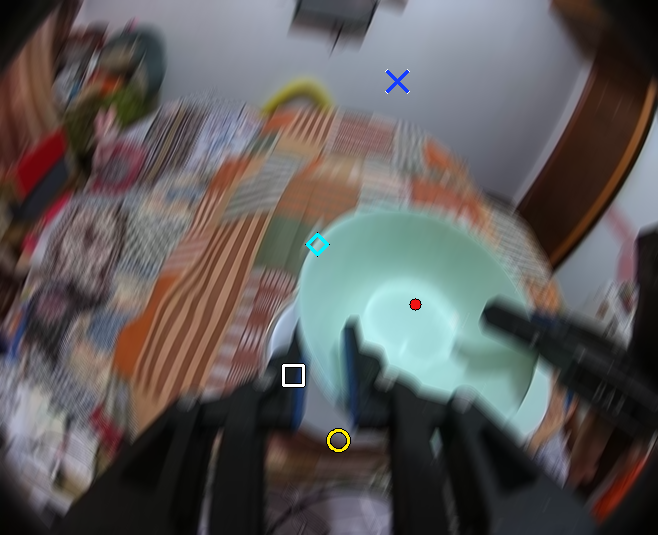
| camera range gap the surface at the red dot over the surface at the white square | 8.5cm |
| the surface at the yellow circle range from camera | 15.1cm |
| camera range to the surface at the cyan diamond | 12.7cm |
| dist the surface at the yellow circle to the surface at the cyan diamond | 14.0cm |
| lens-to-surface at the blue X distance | 119.5cm |
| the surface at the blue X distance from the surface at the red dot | 158.0cm |
